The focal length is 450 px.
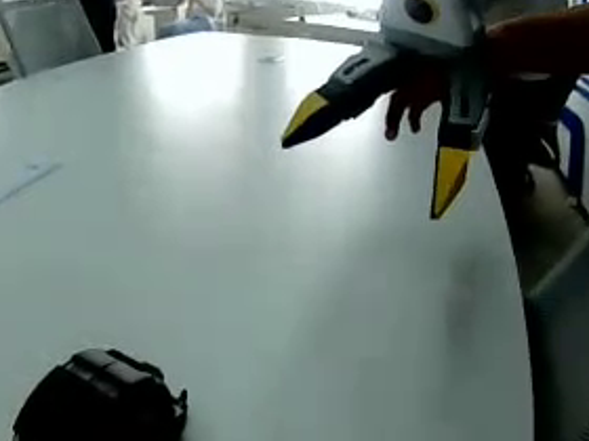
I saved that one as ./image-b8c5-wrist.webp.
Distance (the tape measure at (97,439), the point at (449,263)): 35.5 centimetres
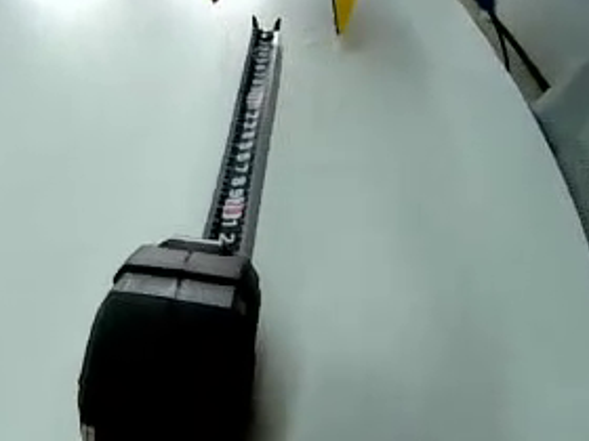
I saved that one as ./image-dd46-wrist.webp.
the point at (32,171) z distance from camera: 24.0 centimetres
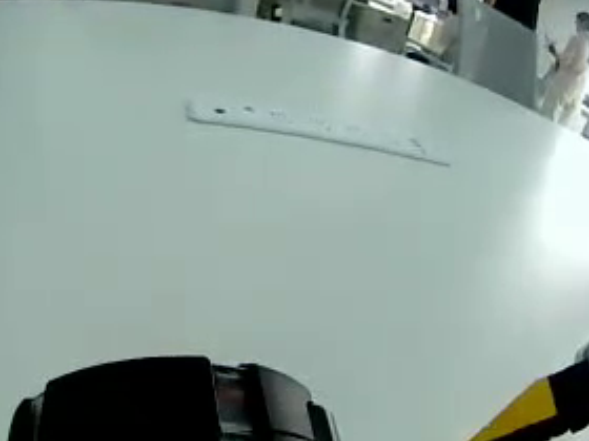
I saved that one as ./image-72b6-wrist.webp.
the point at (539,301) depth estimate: 31.4 centimetres
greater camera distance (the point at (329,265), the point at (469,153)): the point at (469,153)
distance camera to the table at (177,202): 26.6 centimetres
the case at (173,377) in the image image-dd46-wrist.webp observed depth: 10.0 centimetres
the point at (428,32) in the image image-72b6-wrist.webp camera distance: 371.9 centimetres
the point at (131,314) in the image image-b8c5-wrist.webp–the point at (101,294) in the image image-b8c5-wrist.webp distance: 3.5 centimetres
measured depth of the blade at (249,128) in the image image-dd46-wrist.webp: 27.4 centimetres
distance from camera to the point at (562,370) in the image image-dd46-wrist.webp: 20.3 centimetres
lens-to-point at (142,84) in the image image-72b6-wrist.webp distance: 41.0 centimetres
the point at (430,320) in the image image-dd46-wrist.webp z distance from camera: 21.2 centimetres
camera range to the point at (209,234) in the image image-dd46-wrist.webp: 22.0 centimetres
